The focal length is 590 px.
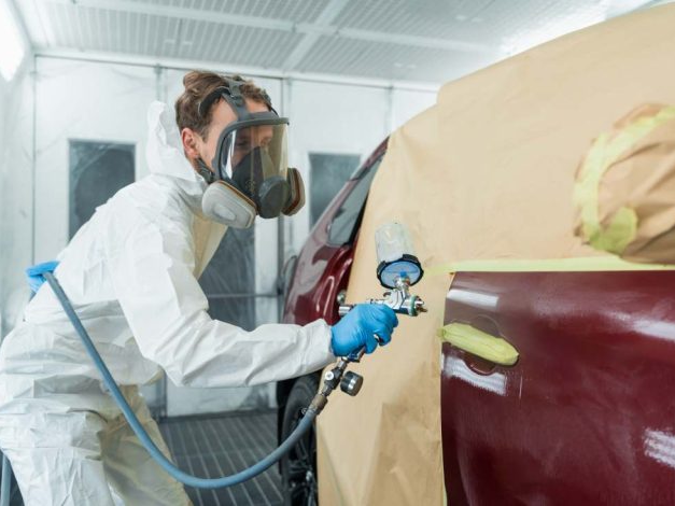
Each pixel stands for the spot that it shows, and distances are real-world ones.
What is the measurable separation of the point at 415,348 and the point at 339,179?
3.75 metres

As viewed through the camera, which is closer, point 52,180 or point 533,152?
point 533,152

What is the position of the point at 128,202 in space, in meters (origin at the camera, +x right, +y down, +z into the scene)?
(-0.59, -0.14, 1.68)

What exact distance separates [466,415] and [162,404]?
12.8 ft

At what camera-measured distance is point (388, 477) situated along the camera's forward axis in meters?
1.62

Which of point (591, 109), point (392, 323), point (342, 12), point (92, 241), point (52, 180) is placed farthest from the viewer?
point (52, 180)

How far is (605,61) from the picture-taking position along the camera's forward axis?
1078mm

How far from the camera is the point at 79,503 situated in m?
1.64

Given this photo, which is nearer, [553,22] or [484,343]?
[484,343]

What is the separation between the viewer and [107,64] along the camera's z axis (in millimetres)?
4610

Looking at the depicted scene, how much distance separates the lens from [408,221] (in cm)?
166

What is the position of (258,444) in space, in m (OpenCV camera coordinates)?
(-0.55, 1.34, 4.15)

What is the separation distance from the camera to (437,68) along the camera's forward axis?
4.99m

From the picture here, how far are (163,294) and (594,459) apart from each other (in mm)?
975

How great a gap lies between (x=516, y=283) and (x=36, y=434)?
4.59 ft

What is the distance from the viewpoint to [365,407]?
1.76 m

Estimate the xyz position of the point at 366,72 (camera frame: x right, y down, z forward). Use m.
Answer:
(0.25, -1.56, 5.10)

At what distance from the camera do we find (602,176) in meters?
0.60

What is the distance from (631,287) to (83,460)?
4.93ft

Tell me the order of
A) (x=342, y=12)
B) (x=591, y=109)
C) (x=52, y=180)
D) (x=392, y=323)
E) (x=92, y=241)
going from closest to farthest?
(x=591, y=109) → (x=392, y=323) → (x=92, y=241) → (x=342, y=12) → (x=52, y=180)

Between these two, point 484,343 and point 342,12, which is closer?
point 484,343

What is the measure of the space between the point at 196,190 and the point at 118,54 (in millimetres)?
3390

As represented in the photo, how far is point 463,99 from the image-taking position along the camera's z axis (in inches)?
58.1
